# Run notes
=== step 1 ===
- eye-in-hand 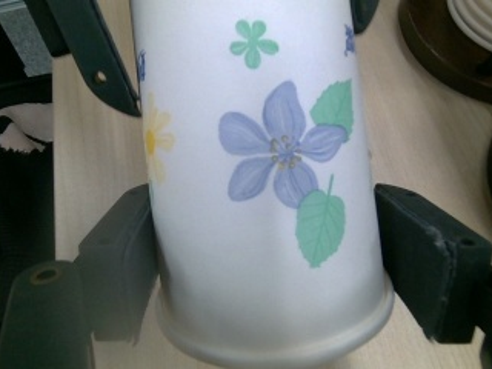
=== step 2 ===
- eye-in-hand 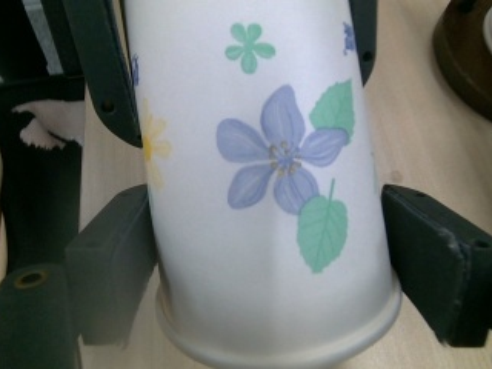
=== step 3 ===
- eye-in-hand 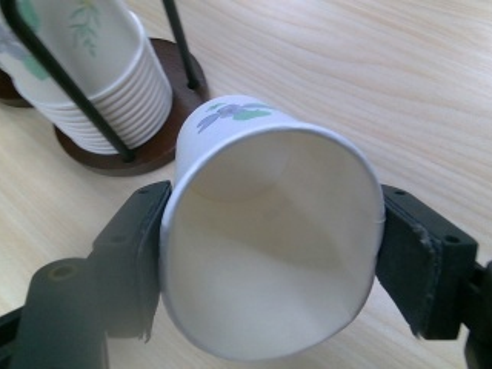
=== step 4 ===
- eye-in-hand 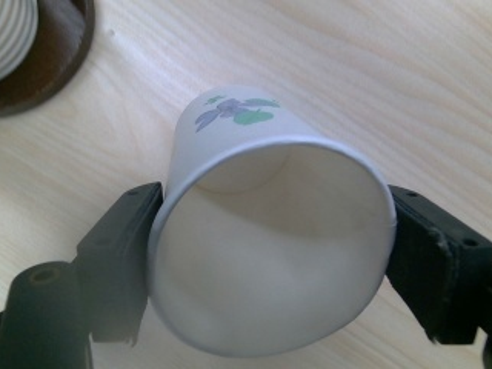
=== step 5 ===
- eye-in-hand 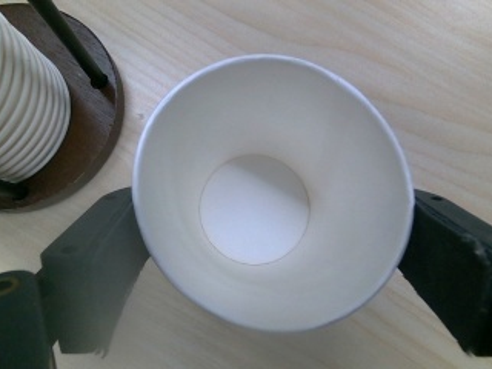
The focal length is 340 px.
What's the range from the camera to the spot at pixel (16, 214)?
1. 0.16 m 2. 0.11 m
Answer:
1
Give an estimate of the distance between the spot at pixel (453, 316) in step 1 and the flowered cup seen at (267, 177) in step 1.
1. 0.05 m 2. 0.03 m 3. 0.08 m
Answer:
1
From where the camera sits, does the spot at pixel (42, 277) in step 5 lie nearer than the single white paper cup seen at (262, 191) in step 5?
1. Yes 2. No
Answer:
1
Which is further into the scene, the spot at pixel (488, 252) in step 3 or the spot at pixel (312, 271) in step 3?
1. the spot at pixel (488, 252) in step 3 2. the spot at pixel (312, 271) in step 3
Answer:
1
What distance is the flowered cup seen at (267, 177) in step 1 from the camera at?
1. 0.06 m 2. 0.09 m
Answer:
1
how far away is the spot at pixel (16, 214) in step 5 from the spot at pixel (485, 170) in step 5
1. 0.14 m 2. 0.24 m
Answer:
2
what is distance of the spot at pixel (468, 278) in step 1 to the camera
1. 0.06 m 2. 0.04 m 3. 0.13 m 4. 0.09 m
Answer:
1
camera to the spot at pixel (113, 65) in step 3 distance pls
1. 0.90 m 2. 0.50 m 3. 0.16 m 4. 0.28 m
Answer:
3
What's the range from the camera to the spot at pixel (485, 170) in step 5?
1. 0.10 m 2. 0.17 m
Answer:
2
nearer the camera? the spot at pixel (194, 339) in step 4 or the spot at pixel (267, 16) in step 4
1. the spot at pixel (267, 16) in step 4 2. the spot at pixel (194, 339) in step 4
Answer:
2
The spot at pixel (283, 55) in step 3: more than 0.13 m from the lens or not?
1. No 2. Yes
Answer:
2
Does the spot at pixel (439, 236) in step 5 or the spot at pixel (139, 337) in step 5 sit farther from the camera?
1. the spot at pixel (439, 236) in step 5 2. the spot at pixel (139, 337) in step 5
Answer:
2
